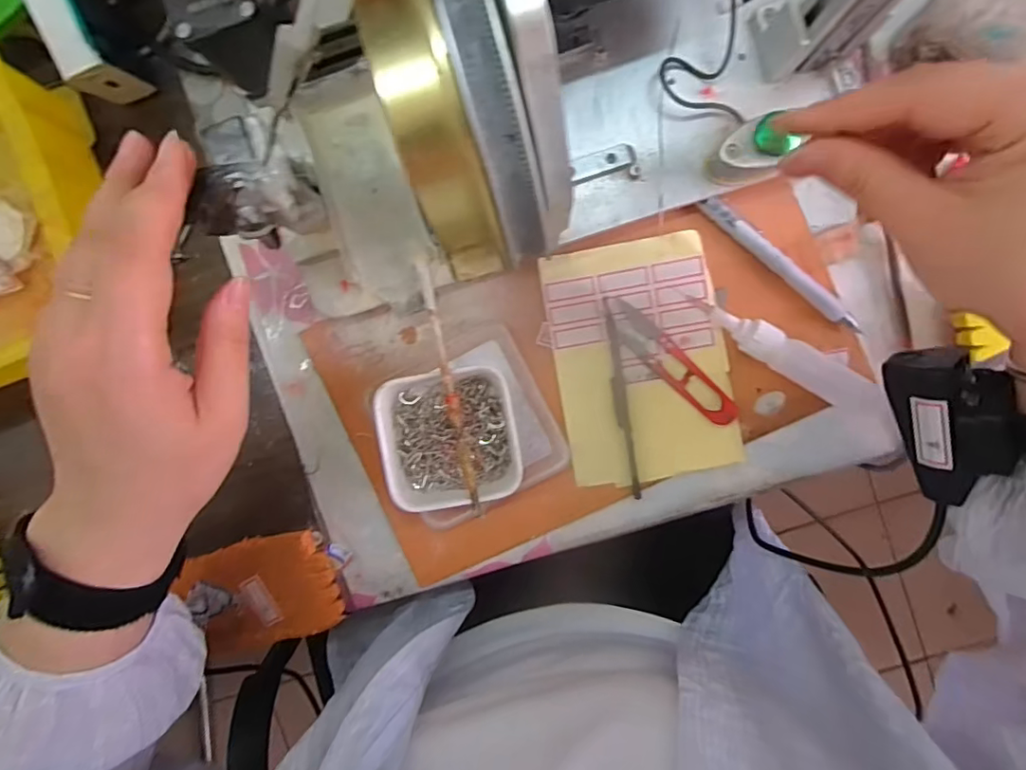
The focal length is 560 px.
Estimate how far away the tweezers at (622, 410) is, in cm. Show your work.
Edge pixels: (606, 298), (634, 497)
Real size across the view ≈ 12.7 cm
Size in pixels = √((634 - 606)² + (497 - 298)²) = 201 px
Depth = focal length × real size / size in pixels = 560 × 12.7 / 201 = 35.4 cm
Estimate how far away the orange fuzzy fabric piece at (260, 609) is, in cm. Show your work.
Edge pixels: (190, 608), (332, 557)
Real size across the view ≈ 10.1 cm
Size in pixels = √((332 - 190)² + (608 - 557)²) = 151 px
Depth = focal length × real size / size in pixels = 560 × 10.1 / 151 = 37.5 cm
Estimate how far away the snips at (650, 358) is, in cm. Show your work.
Edge pixels: (611, 305), (736, 420)
Real size across the view ≈ 10.7 cm
Size in pixels = √((736 - 611)² + (420 - 305)²) = 170 px
Depth = focal length × real size / size in pixels = 560 × 10.7 / 170 = 35.2 cm
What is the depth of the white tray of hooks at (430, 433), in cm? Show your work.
Edge pixels: (378, 449), (516, 425)
Real size across the view ≈ 8.8 cm
Size in pixels = √((516 - 378)² + (449 - 425)²) = 140 px
Depth = focal length × real size / size in pixels = 560 × 8.8 / 140 = 35.2 cm
